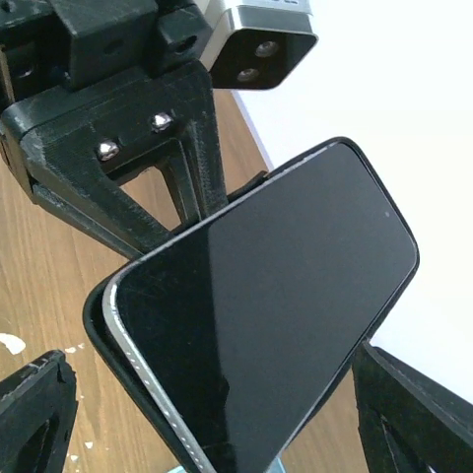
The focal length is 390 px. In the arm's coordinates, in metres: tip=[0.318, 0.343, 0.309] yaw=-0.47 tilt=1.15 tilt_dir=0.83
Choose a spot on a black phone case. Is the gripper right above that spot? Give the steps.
Black phone case: at (100, 335)
Spot straight below the gripper: (193, 381)
Offset right in the picture ~ -0.022 m
Offset up in the picture ~ 0.016 m
Picture right, in the arm's axes = (cos(yaw), sin(yaw)) = (cos(-0.47), sin(-0.47)) = (0.892, -0.453)
Picture up, in the arm's axes = (-sin(yaw), cos(yaw)) = (0.453, 0.892)
Move = offset right * picture right + offset up * picture up = -0.022 * (0.892, -0.453) + 0.016 * (0.453, 0.892) = (-0.012, 0.024) m
New position = tip + move = (0.318, 0.343) + (-0.012, 0.024) = (0.306, 0.367) m
Distance to move = sqrt((-0.012)**2 + 0.024**2) = 0.027 m
Lined up (within 0.02 m)? 0.027 >= 0.02, so no
